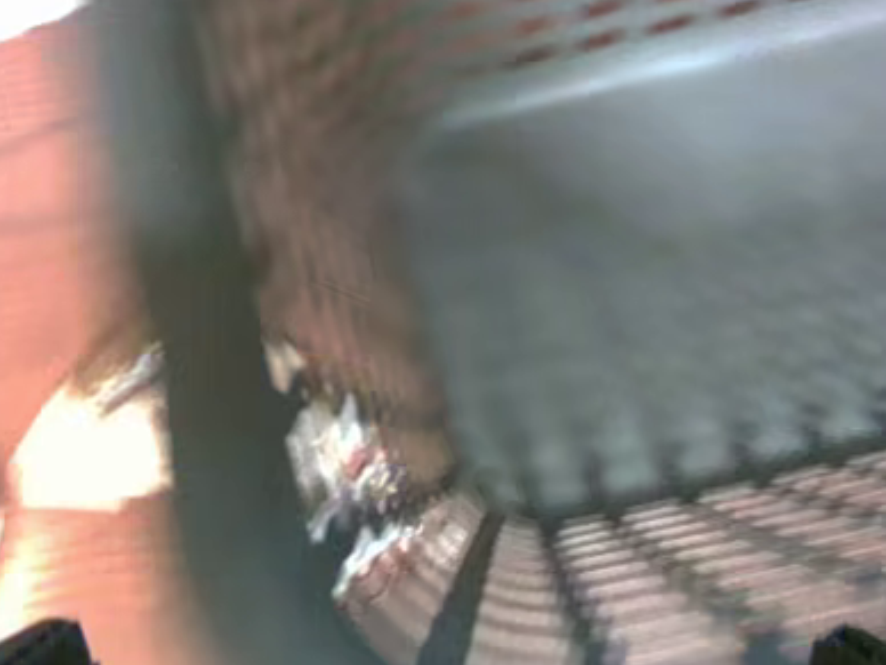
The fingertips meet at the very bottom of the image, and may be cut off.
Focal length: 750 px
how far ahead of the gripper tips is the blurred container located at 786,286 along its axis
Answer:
0.290 meters
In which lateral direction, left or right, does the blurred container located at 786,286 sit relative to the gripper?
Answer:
right
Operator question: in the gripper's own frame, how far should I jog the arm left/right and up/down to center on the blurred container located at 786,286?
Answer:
0.170 meters right; 0.040 meters down
